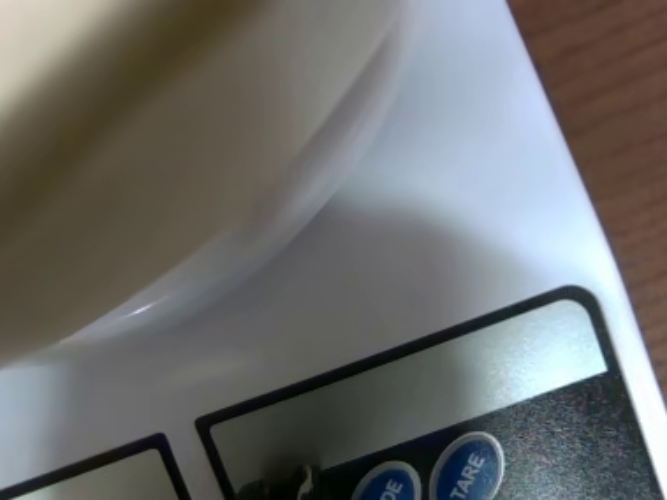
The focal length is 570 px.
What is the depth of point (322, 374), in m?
0.094
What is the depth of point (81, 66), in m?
0.096
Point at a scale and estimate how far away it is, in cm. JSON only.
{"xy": [419, 360], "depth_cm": 9.3}
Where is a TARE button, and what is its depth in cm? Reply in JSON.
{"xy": [467, 476], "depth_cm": 9.3}
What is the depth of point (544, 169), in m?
0.092
